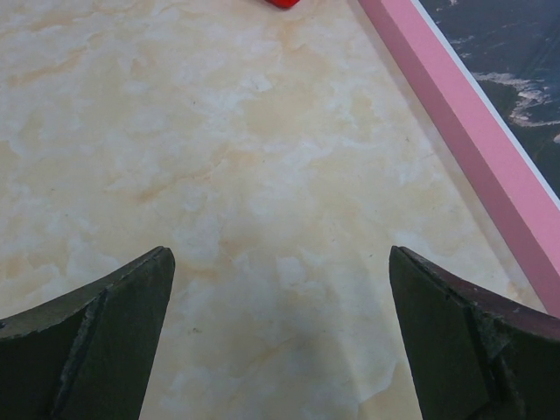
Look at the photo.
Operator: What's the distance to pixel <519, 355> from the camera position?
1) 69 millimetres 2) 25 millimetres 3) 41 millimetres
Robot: 1)
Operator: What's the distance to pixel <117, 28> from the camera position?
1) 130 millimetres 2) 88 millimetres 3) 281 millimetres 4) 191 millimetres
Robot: 3)
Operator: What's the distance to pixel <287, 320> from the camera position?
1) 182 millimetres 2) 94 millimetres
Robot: 1)
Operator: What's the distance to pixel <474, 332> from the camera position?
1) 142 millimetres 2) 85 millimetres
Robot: 2)
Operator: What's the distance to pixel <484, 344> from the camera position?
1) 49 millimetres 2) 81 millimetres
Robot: 2)
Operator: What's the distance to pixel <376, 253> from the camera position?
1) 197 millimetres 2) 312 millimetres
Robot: 1)
